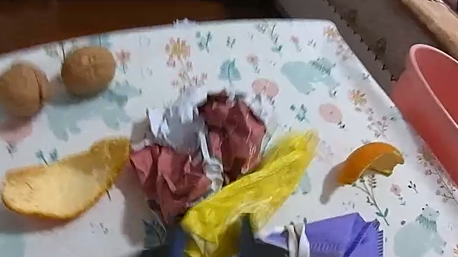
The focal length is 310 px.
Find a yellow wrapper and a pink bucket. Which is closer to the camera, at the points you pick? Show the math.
Yellow wrapper: at (259, 192), depth ≈ 13.4 cm
Pink bucket: at (436, 83), depth ≈ 34.7 cm
Compare the depths: 13.4 < 34.7
Closer: yellow wrapper
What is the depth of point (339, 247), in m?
0.14
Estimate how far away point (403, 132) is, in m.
0.24
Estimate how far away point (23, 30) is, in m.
0.99
